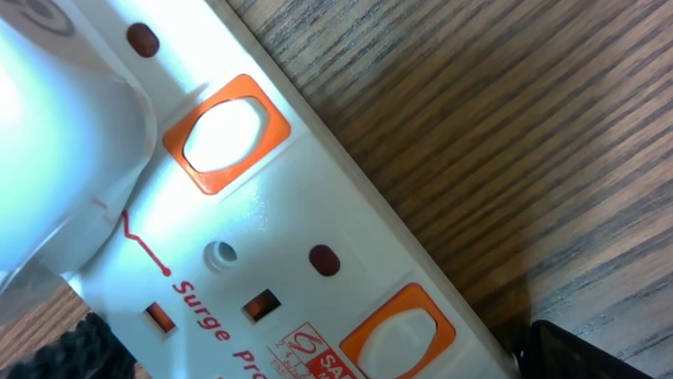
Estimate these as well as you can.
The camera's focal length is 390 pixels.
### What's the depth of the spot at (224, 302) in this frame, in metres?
Somewhere near 0.083 metres.

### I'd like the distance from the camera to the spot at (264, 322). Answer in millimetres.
The camera is 83 millimetres from the spot at (264, 322).

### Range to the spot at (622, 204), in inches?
Maybe 3.6 inches.

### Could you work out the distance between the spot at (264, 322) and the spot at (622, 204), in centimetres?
About 8.6 centimetres, straight-line.

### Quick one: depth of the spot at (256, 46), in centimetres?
8.8 centimetres, roughly.

